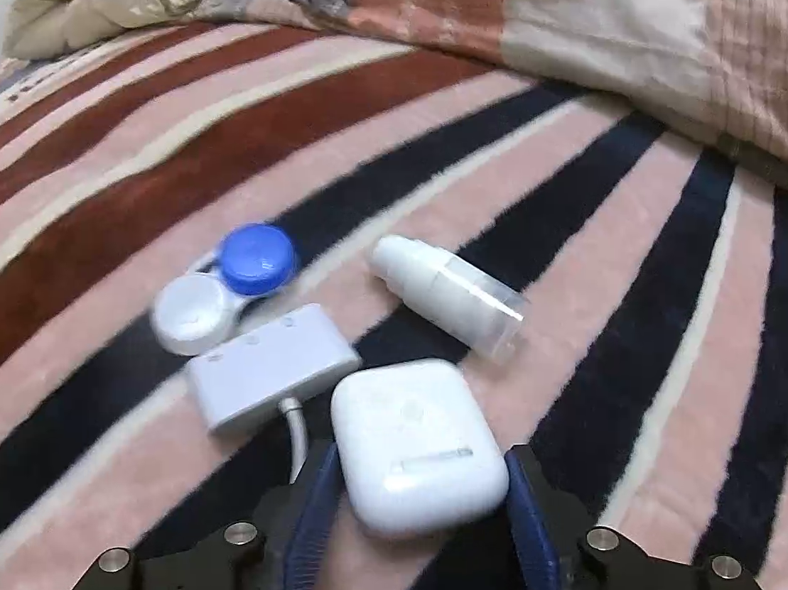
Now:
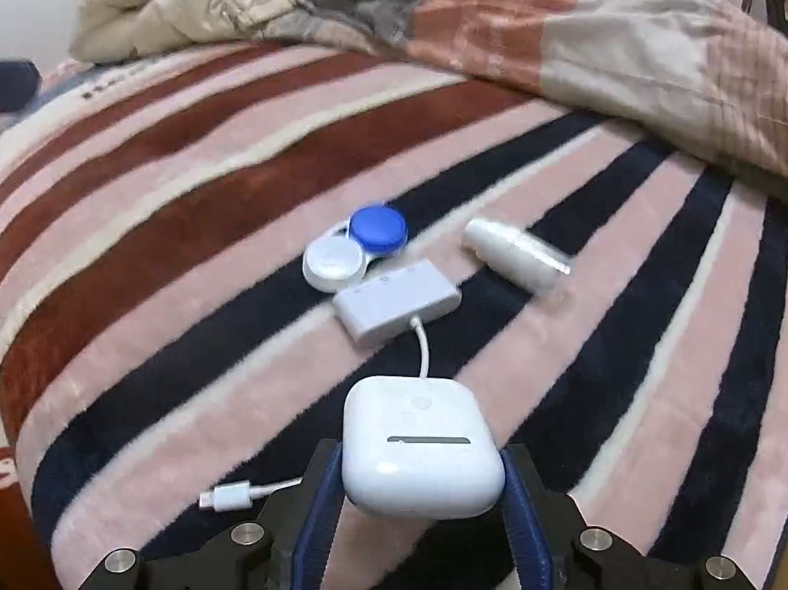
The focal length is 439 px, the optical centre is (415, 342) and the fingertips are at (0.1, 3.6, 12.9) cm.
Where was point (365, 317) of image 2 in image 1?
[219, 399]
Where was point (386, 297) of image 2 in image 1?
[251, 367]
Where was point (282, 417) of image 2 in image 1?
[130, 533]
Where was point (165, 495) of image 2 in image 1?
out of view
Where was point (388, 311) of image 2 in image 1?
[251, 391]
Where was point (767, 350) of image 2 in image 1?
[785, 404]
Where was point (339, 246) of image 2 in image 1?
[199, 290]
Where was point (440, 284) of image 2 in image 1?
[330, 342]
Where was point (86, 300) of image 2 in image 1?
out of view
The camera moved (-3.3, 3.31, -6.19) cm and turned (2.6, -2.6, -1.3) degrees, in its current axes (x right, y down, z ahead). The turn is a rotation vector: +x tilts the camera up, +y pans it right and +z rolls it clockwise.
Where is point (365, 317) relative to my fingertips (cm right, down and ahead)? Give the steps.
Match in image 1: (219, 399)
Lens distortion: too large to triangulate
Depth by eye: about 18.5 cm
Right of the camera = (x - centre x) * depth / focal length = (365 - 415) * 18.5 / 439 = -2.1 cm
Down from the camera = (y - centre y) * depth / focal length = (317 - 342) * 18.5 / 439 = -1.1 cm
From the fingertips = (right, down, depth) - fingertips = (-2.1, -1.1, 18.5) - (0.1, 3.6, 12.9) = (-2.2, -4.7, 5.6) cm
Between the fingers? no
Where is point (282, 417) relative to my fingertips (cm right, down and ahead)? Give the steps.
Match in image 1: (130, 533)
Lens distortion: too large to triangulate
Depth by eye: about 16.6 cm
Right of the camera: about -5.3 cm
Down from the camera: about 2.9 cm
From the fingertips = (right, down, depth) - fingertips = (-5.3, 2.9, 16.6) - (0.1, 3.6, 12.9) = (-5.4, -0.7, 3.7) cm
Between the fingers? no
